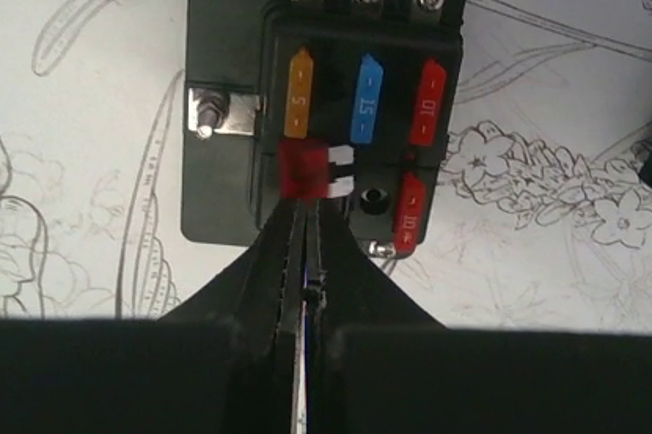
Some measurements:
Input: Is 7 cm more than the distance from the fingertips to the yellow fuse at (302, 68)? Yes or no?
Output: yes
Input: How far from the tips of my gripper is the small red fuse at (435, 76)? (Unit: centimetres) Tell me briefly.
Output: 4.8 cm.
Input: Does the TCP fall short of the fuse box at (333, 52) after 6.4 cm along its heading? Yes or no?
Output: no
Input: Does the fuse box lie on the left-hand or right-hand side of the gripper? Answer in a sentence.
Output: For the fuse box, it's right.
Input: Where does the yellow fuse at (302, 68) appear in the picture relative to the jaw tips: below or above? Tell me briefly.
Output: The yellow fuse at (302, 68) appears above the jaw tips in the picture.
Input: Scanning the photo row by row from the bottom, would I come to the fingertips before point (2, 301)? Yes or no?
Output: No.
